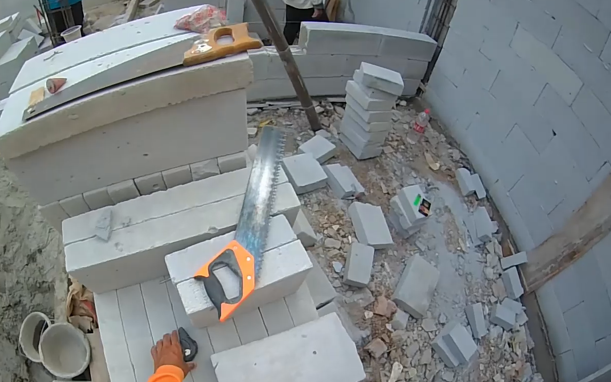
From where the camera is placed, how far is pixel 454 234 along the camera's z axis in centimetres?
197.1

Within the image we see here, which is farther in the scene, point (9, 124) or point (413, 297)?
point (413, 297)

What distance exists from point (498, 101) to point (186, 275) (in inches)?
90.13

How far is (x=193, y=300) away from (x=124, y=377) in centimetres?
34.1

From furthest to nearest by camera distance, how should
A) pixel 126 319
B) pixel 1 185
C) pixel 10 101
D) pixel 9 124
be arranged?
pixel 1 185
pixel 126 319
pixel 10 101
pixel 9 124

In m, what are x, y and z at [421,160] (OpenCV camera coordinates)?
(0.889, -0.241, 2.293)

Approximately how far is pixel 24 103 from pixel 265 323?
82.6cm

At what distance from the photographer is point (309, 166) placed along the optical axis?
6.042 feet

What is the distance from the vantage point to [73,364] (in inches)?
36.62

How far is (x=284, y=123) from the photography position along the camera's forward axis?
225.8 centimetres

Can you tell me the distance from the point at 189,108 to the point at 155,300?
519 mm

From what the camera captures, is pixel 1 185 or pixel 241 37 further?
pixel 1 185

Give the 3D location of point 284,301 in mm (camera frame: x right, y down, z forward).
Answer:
(-52, 305, 840)

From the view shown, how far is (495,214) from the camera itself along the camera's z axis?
207.7cm

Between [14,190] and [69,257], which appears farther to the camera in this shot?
[14,190]

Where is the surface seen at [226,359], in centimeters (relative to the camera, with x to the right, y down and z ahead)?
(-17.2, 39.4, 64.6)

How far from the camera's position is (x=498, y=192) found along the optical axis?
204.5 cm

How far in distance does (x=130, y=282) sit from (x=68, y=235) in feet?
0.76

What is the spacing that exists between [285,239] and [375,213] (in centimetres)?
108.1

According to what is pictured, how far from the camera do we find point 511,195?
6.349 feet

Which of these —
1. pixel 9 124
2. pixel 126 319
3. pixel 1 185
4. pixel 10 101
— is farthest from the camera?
pixel 1 185

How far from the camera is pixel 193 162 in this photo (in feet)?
2.50

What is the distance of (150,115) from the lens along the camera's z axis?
1.979ft
